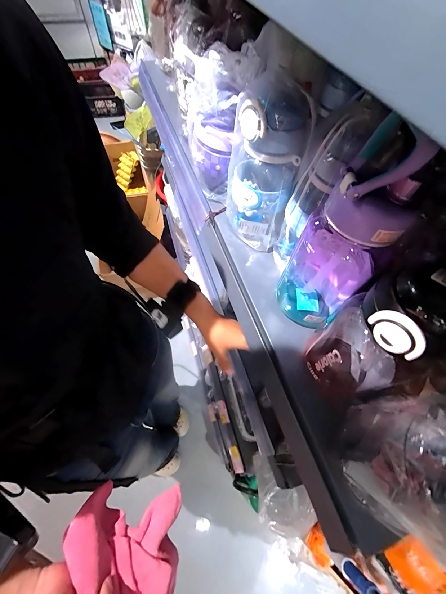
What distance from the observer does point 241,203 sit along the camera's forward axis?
369 mm

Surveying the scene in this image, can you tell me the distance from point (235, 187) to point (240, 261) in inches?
4.36

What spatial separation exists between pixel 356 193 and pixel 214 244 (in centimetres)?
26.3

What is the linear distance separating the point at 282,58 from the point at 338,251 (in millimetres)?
265

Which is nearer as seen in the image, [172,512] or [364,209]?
[364,209]

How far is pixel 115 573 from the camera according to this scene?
273mm

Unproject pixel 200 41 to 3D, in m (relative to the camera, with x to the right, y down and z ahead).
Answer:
(-0.035, -0.402, 0.389)

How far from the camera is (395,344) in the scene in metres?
0.18

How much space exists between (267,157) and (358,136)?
103 mm

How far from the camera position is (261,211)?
0.37 m

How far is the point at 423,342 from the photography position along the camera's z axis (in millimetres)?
165

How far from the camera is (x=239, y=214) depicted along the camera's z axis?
40.5 centimetres

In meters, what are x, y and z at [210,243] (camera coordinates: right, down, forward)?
(-0.021, -0.095, 0.440)

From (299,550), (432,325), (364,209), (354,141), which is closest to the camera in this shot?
(432,325)

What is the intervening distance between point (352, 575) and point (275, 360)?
66.3cm

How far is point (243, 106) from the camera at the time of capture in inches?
11.07

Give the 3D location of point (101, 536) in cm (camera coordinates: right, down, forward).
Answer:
(-14.1, 27.8, 28.7)

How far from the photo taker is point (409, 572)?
0.59 meters

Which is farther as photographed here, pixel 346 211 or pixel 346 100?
pixel 346 100

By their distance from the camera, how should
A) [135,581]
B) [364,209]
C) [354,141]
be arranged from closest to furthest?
[364,209], [354,141], [135,581]

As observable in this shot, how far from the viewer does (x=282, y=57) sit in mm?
323

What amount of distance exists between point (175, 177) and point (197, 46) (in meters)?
0.51

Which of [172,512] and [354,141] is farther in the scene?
[172,512]
